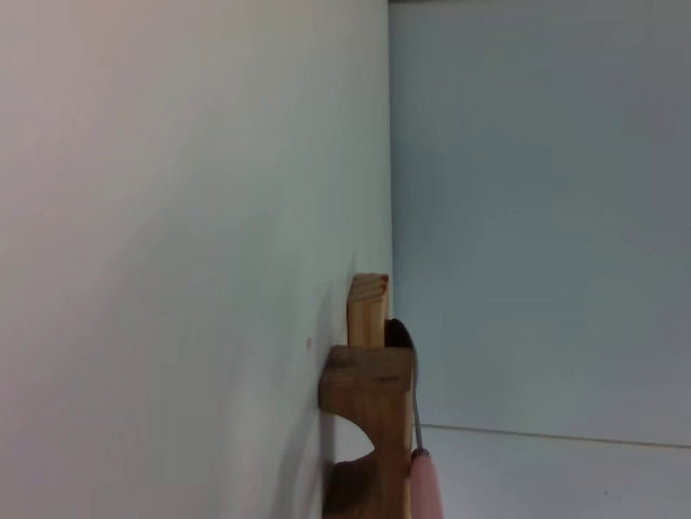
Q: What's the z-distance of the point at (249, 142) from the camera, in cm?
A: 13.4 cm
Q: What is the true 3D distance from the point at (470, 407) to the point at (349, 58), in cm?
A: 41.7 cm
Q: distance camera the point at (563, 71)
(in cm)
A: 43.8 cm
